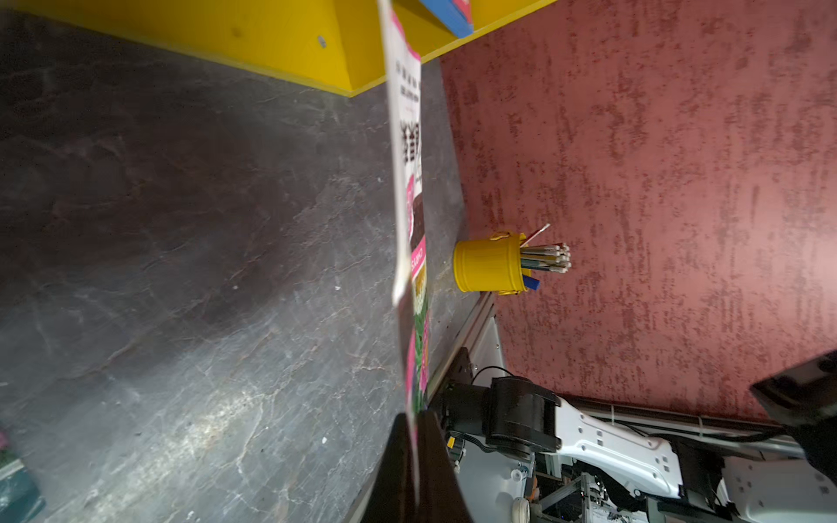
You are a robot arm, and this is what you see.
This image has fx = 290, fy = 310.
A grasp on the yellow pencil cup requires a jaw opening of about 11.2 cm.
